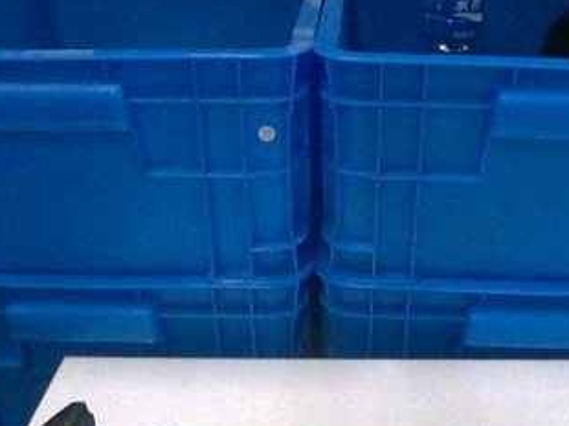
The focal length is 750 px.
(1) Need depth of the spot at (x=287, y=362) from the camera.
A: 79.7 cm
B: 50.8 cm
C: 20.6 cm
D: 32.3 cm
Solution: B: 50.8 cm
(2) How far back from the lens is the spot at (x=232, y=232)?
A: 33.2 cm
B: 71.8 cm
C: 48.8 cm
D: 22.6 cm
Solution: C: 48.8 cm
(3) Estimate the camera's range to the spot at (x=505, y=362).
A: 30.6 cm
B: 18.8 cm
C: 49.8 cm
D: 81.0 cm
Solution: C: 49.8 cm
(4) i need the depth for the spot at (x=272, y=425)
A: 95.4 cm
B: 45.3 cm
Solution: B: 45.3 cm
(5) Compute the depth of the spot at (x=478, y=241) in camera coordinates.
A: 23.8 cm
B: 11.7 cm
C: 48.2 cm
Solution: C: 48.2 cm
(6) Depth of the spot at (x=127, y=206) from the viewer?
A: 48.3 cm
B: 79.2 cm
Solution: A: 48.3 cm
